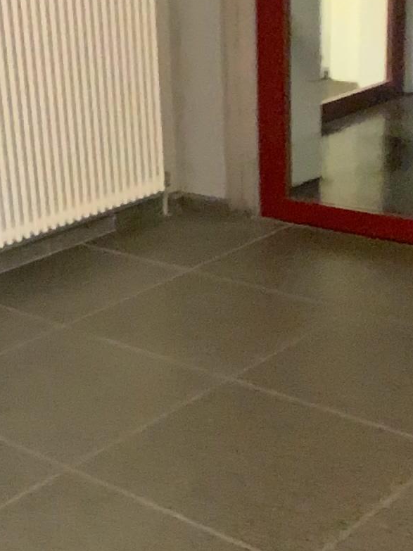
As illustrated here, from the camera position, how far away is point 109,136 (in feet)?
15.1

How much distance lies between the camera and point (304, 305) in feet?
12.8

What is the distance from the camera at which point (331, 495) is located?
275 cm

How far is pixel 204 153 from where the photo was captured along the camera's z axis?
4.93 metres

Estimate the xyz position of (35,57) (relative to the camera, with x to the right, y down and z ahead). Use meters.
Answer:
(-0.64, -0.82, 4.20)

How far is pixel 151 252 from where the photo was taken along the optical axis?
4.51m

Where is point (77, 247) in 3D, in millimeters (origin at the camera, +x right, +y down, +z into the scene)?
(-524, -113, 4551)

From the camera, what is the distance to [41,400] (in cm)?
330

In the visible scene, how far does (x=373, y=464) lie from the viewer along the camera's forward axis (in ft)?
9.46

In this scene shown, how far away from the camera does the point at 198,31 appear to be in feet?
15.5

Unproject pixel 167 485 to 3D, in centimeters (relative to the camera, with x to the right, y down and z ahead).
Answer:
(-10, 53, 282)

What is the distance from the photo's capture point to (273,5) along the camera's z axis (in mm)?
4693
